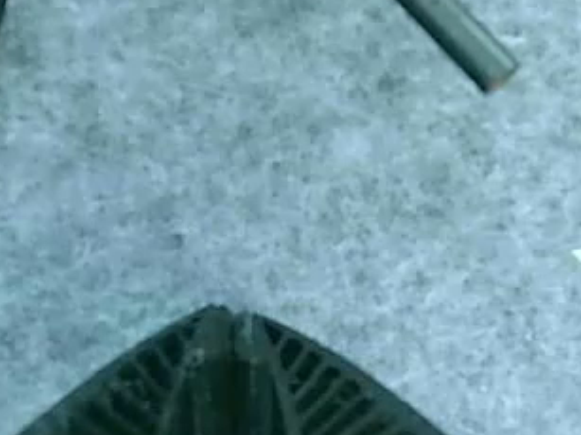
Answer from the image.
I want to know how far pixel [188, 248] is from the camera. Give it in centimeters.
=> 12.2 centimeters
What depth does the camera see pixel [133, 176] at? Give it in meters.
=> 0.121 meters
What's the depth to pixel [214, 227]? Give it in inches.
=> 4.8 inches
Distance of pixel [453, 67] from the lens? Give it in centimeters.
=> 12.3 centimeters
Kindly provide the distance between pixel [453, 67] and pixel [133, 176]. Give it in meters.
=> 0.049 meters
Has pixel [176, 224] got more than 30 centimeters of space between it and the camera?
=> no
